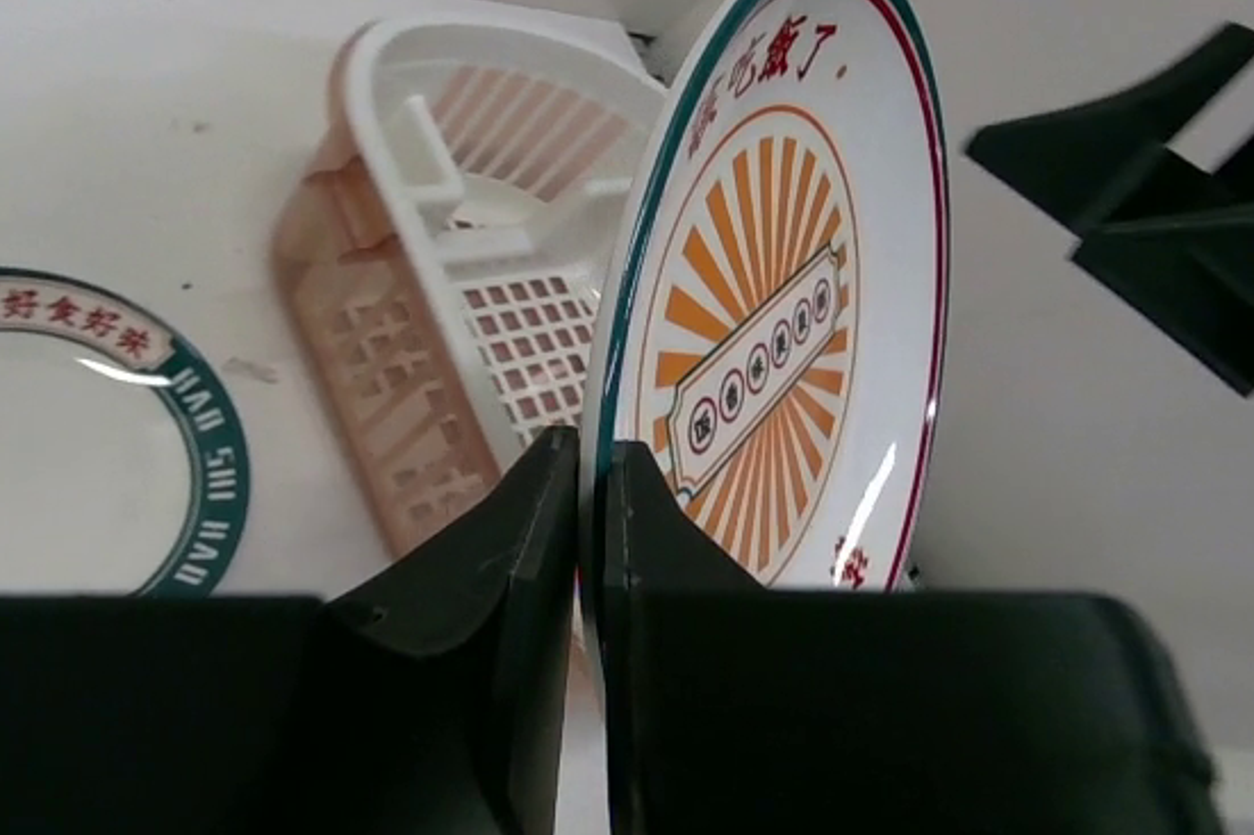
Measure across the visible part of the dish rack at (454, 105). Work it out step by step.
True span ≈ 30.2 cm
Opposite edges: (375, 520), (506, 27)
Apparent span = √((506 - 375)² + (520 - 27)²) = 510 px
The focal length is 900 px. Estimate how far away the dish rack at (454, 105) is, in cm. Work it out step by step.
Distance = focal length × true span / apparent span = 900 × 30.2 / 510 = 53.3 cm
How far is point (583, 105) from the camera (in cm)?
62.5
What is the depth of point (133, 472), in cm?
43.5
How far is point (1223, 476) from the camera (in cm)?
76.0
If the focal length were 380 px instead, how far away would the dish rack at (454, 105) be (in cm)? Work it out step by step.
Distance = focal length × true span / apparent span = 380 × 30.2 / 510 = 22.5 cm
